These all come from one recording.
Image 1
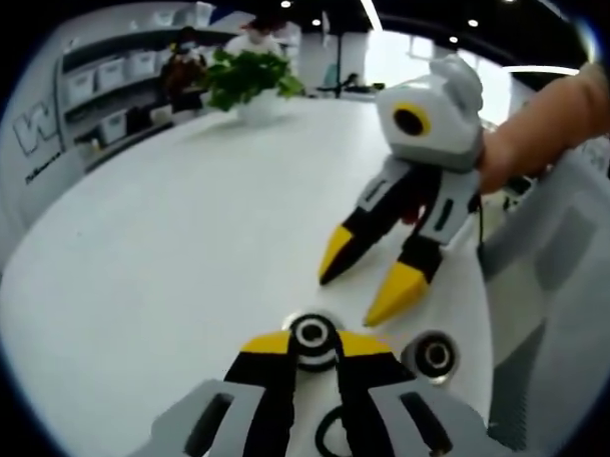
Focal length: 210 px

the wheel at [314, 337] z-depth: 11.7cm.
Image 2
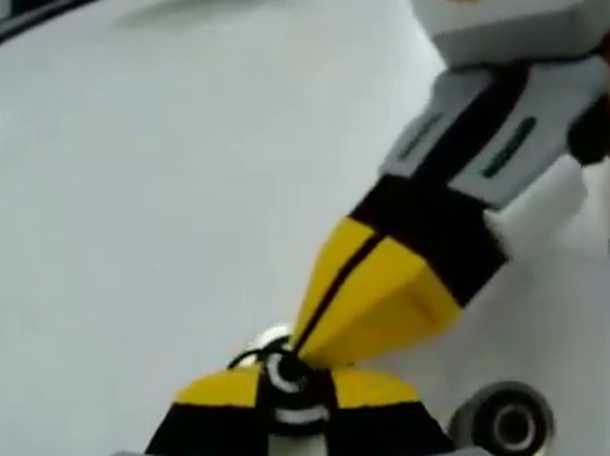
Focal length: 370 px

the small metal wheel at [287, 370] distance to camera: 12.7cm.
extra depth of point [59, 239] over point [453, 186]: 9.5cm.
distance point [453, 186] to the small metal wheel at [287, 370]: 8.4cm.
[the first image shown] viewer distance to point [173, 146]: 54.6cm.
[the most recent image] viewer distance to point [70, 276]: 17.6cm.
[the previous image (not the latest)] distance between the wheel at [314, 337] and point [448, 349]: 9.3cm.
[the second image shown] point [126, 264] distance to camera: 18.4cm.
